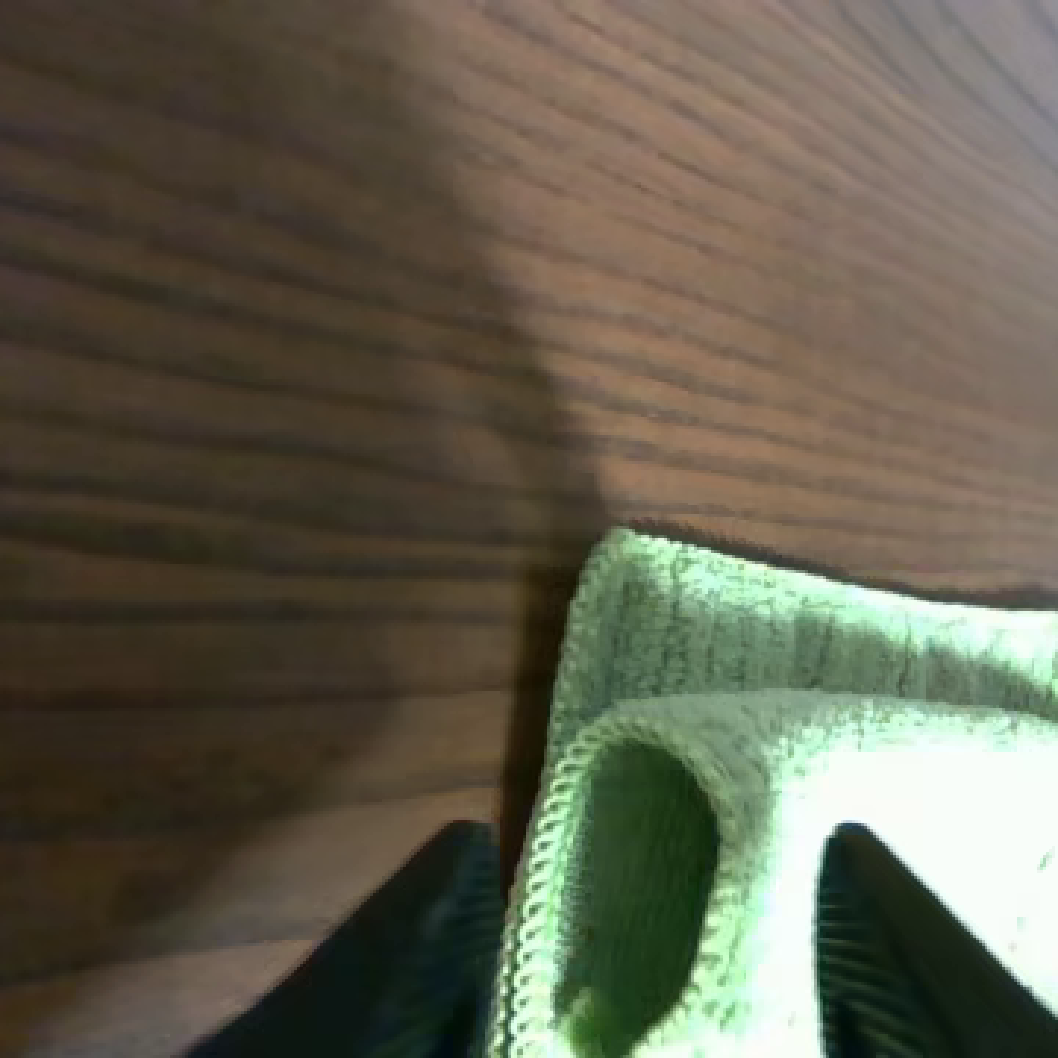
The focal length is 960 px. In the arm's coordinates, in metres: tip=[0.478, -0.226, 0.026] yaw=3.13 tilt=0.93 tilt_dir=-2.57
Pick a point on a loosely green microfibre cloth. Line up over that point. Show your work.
Loosely green microfibre cloth: pixel (789, 703)
Spot straight below the gripper: (429, 800)
Offset right in the image ≈ 0.045 m
Offset up in the image ≈ 0.010 m
Image right, in the arm's axes = (cos(yaw), sin(yaw)) = (cos(3.13), sin(3.13)) = (-1.000, 0.012)
Image up, in the arm's axes = (-sin(yaw), cos(yaw)) = (-0.012, -1.000)
Move = offset right × image right + offset up × image up = 0.045 × (-1.000, 0.012) + 0.010 × (-0.012, -1.000) = (-0.045, -0.009) m
Goal = tip + move = (0.478, -0.226) + (-0.045, -0.009) = (0.433, -0.235) m
Distance to move = √((-0.045)² + (-0.009)²) = 0.046 m
Lined up to begin with (within 0.02 m)? 0.046 ≥ 0.02, so no
